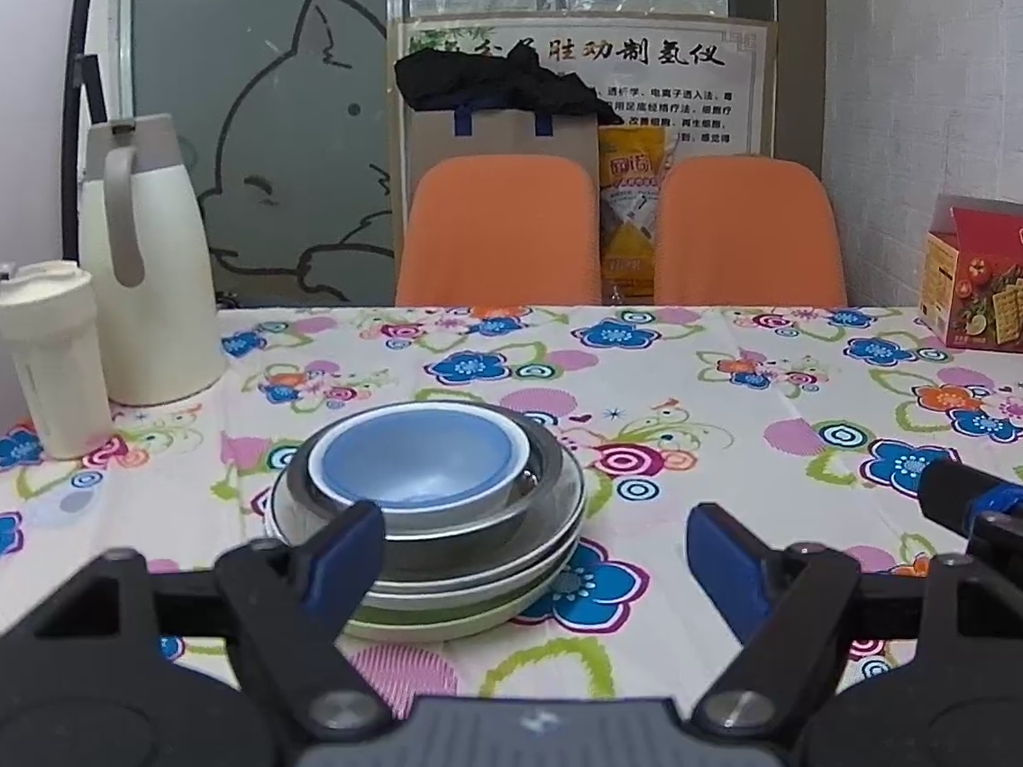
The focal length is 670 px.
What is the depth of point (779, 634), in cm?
7.2
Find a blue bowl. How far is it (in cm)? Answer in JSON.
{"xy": [417, 455], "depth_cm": 37.5}
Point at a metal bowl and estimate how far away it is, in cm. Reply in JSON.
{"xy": [516, 515], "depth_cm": 29.7}
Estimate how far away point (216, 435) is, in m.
0.480
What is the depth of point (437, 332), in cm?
71.0
